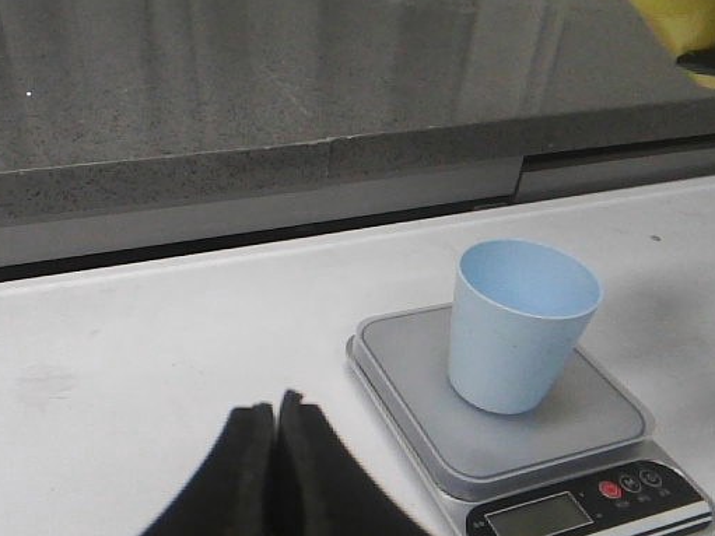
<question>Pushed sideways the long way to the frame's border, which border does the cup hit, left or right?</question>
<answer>left</answer>
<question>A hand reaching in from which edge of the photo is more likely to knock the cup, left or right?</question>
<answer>right</answer>
